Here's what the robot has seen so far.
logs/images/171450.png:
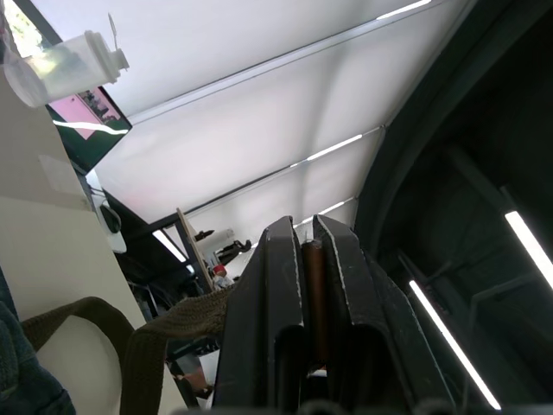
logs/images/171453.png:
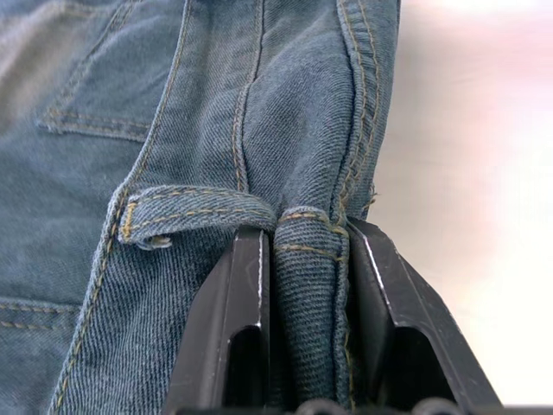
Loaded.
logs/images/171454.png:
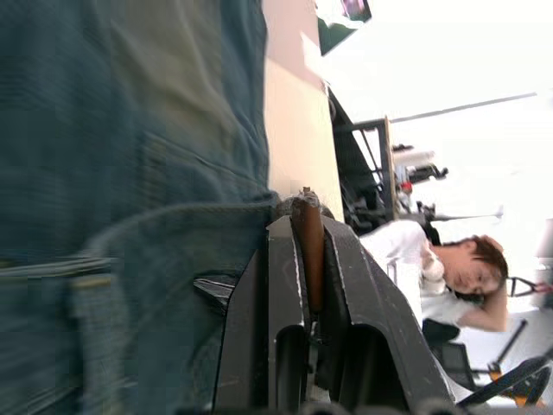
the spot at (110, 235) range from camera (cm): 15.9
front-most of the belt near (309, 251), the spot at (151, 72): belt near (309, 251)
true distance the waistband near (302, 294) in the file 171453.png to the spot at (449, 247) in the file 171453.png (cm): 7.8
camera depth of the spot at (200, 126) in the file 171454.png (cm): 24.0
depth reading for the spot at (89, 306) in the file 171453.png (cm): 8.9
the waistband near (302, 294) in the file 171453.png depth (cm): 7.1
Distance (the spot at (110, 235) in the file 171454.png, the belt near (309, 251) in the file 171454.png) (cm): 12.0
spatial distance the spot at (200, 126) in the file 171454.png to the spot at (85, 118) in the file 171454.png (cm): 9.4
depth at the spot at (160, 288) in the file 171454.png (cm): 18.3
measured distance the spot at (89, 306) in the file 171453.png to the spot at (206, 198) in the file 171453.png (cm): 4.3
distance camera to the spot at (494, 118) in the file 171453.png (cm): 14.7
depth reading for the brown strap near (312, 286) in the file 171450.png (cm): 7.4
